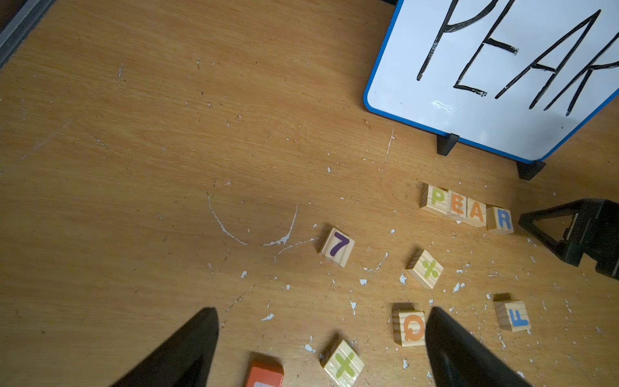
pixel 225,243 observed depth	22.2 cm.
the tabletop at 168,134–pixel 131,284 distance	14.8 cm.
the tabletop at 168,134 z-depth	24.4 cm.
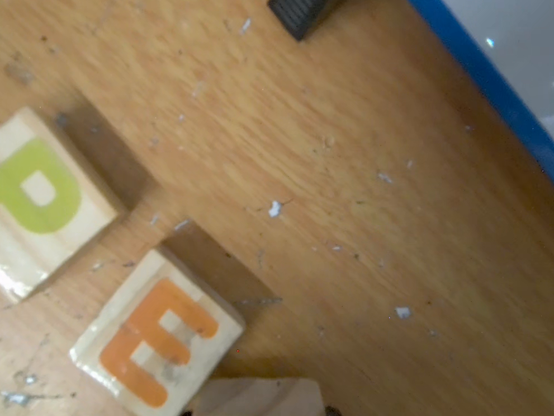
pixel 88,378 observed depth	9.3 cm.
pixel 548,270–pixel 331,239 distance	7.0 cm.
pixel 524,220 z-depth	12.0 cm.
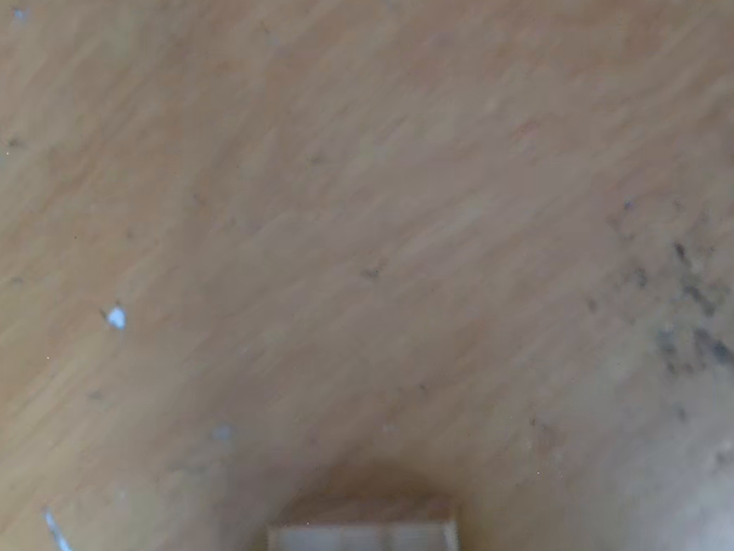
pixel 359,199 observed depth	10.3 cm.
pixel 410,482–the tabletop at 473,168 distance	5.2 cm.
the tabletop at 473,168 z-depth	10.1 cm.
